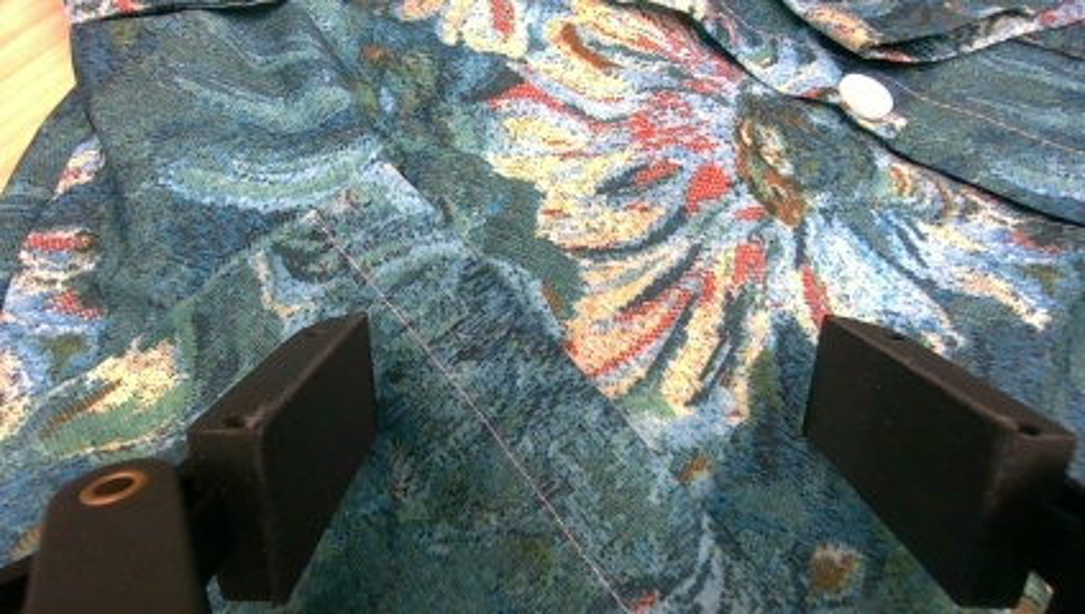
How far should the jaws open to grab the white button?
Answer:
11 millimetres
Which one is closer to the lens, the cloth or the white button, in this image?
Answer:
the cloth
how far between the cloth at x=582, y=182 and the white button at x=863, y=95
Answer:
73 millimetres
